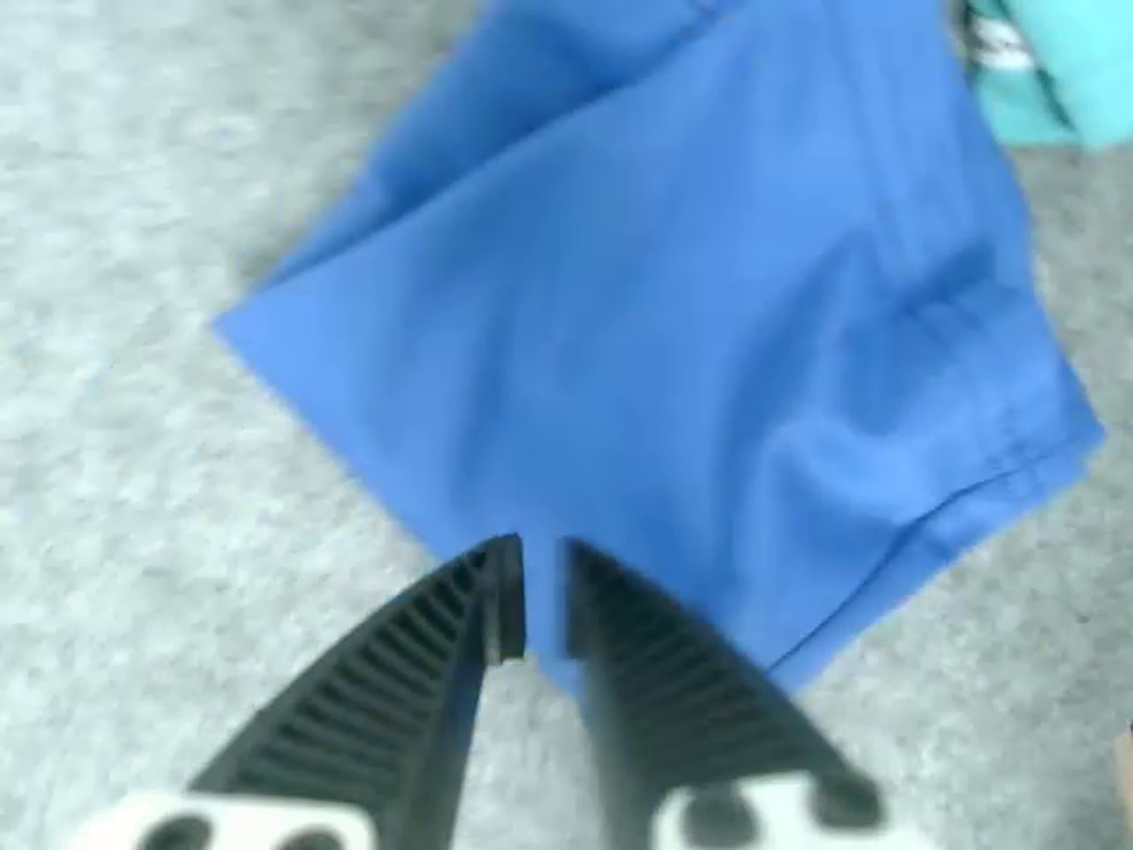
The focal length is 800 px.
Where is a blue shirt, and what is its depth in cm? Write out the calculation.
Pixel: (709, 319)
Opposite edges: (459, 44), (959, 556)
Size in pixels = √((959 - 459)² + (556 - 44)²) = 716 px
Physical size ≈ 17.3 cm
Distance = focal length · physical size / size in pixels = 800 · 17.3 / 716 = 19.3 cm
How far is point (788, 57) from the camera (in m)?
0.179
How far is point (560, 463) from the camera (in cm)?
20.7
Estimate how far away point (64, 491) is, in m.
0.231
